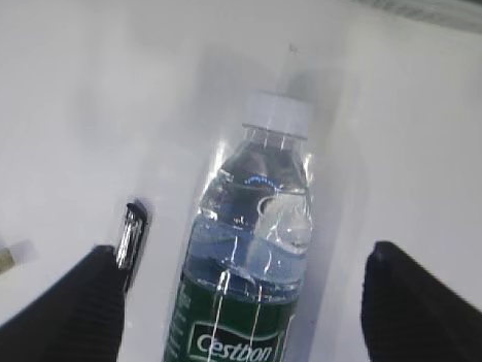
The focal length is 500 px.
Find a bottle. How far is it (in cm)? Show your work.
Location: (252, 227)
Endpoints: (186, 249), (303, 275)
Span in pixels = √((303 - 186)² + (275 - 249)²) = 120 px
Actual span ≈ 5.7 cm
Depth = focal length × actual span / span in pixels = 500 × 5.7 / 120 = 23.8 cm
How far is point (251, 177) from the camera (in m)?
0.23
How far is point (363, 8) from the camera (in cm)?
26.2
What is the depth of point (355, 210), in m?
0.27
